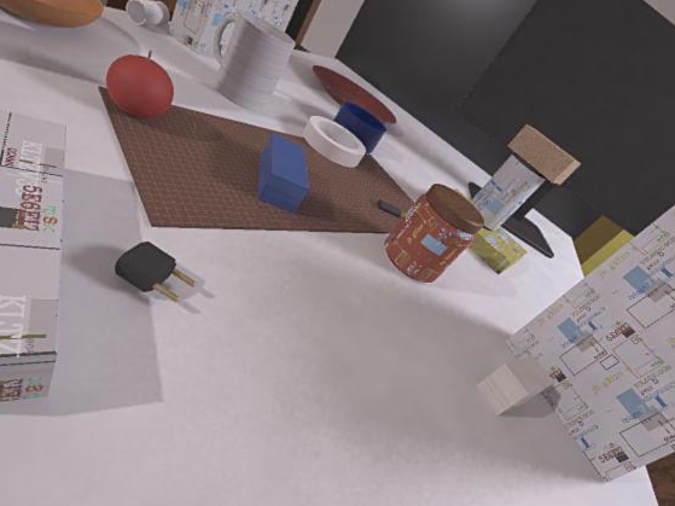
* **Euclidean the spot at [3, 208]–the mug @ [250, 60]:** 16.0in
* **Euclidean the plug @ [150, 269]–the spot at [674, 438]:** 17.5in
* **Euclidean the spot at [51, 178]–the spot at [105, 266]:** 2.4in
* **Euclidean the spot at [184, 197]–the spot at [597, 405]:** 17.4in
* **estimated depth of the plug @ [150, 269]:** 9.8in
